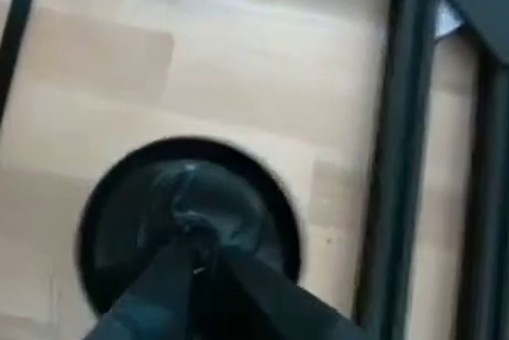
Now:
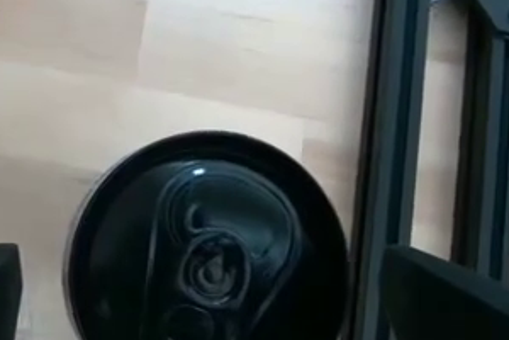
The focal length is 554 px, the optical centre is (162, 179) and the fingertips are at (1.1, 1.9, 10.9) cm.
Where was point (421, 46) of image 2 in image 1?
[426, 78]
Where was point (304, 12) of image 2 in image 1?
[317, 46]
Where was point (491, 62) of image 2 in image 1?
[496, 93]
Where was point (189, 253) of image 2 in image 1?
[172, 233]
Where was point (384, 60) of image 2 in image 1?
[391, 90]
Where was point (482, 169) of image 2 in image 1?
[487, 192]
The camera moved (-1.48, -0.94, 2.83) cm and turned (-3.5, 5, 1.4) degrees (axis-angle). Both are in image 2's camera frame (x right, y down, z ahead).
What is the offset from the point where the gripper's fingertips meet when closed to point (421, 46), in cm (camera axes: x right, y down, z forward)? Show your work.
Match in image 1: (426, 78)
Lens distortion: small
With the camera's turn undone = (426, 78) rotated by (3.5, -5, -1.4) degrees = (369, 41)
Parallax in x = 369 − 421 = -52 px
Pixels from centre = 369 − 162 = 207 px
Depth = (focal length × move right − pixels from centre × move ahead) ÷ parallax = (554 × (-1.48) − 207 × 2.83) ÷ (-52) = (-819.92 − 585.81) ÷ (-52) = -1405.73 ÷ (-52) = 27.0 cm
Right of the camera = (x − centre x) × depth ÷ focal length = (421 − 162) × 27.0 ÷ 554 = 12.6 cm
Down from the camera = (y − centre y) × depth ÷ focal length = (46 − 179) × 27.0 ÷ 554 = -6.5 cm
Offset = (right, down, depth) − fingertips = (12.6, -6.5, 27.0) − (1.1, 1.9, 10.9) = (11.5, -8.4, 16.1) cm
Would closing now pinch that exact spot? no
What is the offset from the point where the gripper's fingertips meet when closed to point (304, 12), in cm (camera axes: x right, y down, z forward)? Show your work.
Match in image 1: (317, 46)
Lens distortion: small
With the camera's turn undone = (317, 46) rotated by (3.5, -5, -1.4) degrees = (264, 10)
Parallax in x = 264 − 304 = -40 px
Pixels from centre = 264 − 162 = 102 px
Depth = (focal length × move right − pixels from centre × move ahead) ÷ parallax = (554 × (-1.48) − 102 × 2.83) ÷ (-40) = (-819.92 − 288.66) ÷ (-40) = -1108.58 ÷ (-40) = 27.7 cm
Right of the camera = (x − centre x) × depth ÷ focal length = (304 − 162) × 27.7 ÷ 554 = 7.1 cm
Down from the camera = (y − centre y) × depth ÷ focal length = (12 − 179) × 27.7 ÷ 554 = -8.3 cm
Offset = (right, down, depth) − fingertips = (7.1, -8.3, 27.7) − (1.1, 1.9, 10.9) = (6.0, -10.2, 16.8) cm
Would closing now pinch that exact spot? no
